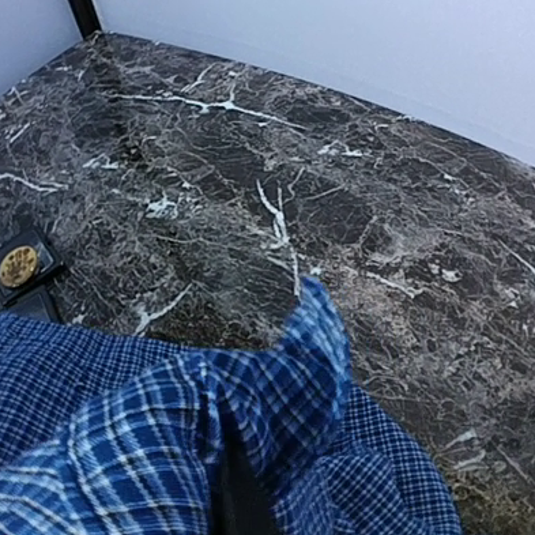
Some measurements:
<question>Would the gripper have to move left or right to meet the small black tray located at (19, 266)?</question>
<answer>left</answer>
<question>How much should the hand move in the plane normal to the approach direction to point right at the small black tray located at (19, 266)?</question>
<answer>16.7cm to the left, then 12.0cm down.</answer>
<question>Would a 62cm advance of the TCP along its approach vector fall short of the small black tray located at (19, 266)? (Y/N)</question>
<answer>N.</answer>
